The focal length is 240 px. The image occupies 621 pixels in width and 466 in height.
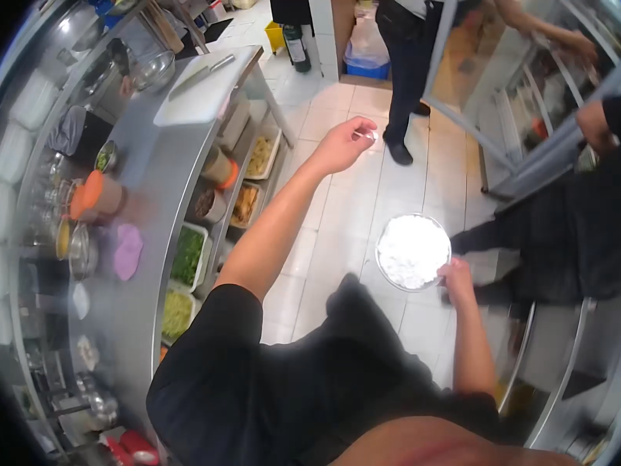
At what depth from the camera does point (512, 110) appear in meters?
0.865

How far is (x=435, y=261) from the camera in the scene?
0.462 metres

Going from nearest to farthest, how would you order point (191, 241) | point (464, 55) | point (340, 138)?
1. point (340, 138)
2. point (191, 241)
3. point (464, 55)

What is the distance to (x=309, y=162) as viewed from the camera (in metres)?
0.368

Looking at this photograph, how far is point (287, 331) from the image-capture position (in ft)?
4.237

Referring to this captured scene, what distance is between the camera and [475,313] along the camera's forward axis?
1.177ft

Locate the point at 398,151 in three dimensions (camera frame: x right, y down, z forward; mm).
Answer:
(548, -509, 1365)

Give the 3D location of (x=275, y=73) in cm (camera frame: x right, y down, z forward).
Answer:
(-34.0, -139.1, 173.7)

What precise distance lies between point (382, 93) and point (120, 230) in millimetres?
1825

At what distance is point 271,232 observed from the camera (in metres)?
0.359

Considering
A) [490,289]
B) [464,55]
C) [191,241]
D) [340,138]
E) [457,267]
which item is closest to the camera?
[340,138]

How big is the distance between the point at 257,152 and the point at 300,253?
66.5 centimetres

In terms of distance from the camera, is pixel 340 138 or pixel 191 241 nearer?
pixel 340 138

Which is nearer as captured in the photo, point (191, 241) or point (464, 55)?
point (191, 241)

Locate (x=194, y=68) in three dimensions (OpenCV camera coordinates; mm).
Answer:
(-503, -671, 730)

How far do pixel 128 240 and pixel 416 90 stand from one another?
137.2 cm

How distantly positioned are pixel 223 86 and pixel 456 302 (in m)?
0.930

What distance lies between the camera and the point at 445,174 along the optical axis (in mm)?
1372

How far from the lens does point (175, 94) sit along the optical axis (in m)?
0.714

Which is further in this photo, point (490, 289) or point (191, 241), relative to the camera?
point (490, 289)

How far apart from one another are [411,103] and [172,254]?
4.180 feet

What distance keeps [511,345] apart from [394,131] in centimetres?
149.3

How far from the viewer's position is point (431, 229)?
46.9 cm
